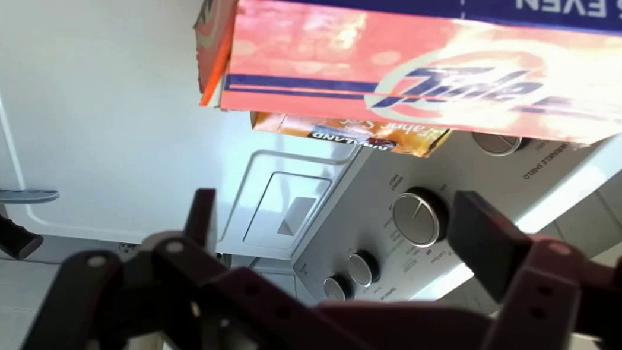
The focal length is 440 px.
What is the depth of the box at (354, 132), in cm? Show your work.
True span: about 17.6 cm
Opposite edges: (251, 119), (441, 144)
Span in pixels = sqrt((441 - 251)^2 + (144 - 119)^2) = 192 px
Depth = focal length * true span / span in pixels = 440 * 17.6 / 192 = 40.3 cm
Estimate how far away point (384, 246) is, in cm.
58.5
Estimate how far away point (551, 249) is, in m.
0.114
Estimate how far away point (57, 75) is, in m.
0.502
